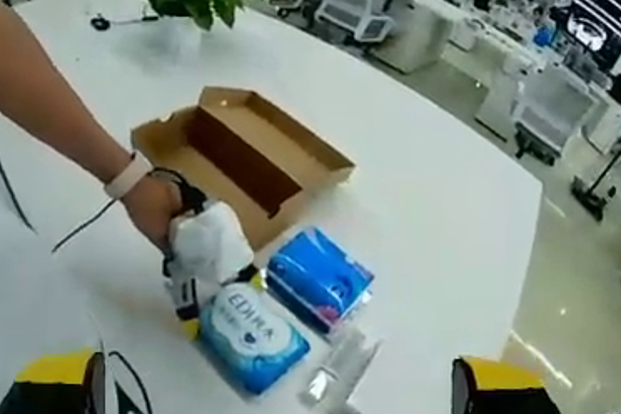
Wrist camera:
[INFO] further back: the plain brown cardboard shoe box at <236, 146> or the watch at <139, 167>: the plain brown cardboard shoe box
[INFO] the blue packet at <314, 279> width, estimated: 0.141 m
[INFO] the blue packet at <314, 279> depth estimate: 0.497 m
